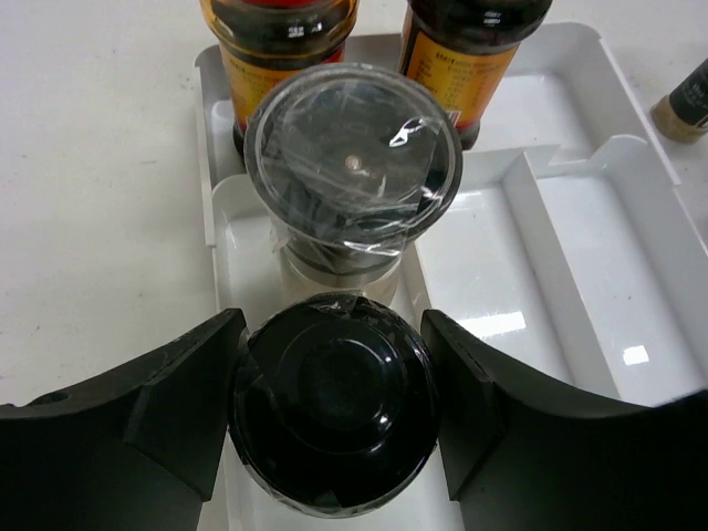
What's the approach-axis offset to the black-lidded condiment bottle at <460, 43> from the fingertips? 11.6 cm
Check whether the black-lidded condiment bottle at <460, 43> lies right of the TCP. yep
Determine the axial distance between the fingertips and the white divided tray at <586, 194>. 13.9 cm
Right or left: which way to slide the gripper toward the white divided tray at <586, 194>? right
